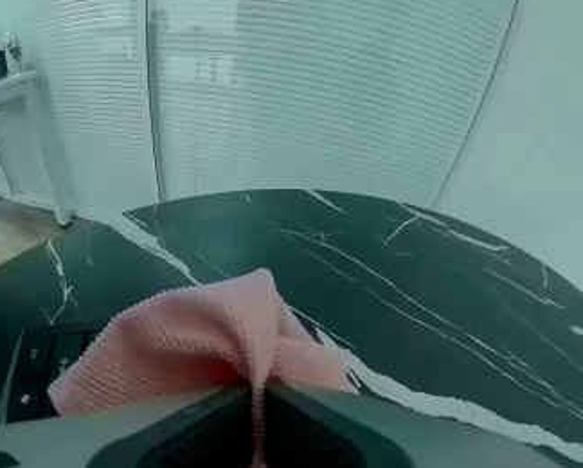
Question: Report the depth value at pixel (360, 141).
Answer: about 0.872 m

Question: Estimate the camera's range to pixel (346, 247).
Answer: about 0.237 m

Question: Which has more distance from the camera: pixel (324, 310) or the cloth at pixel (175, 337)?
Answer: pixel (324, 310)

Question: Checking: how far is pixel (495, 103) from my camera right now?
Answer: about 0.693 m

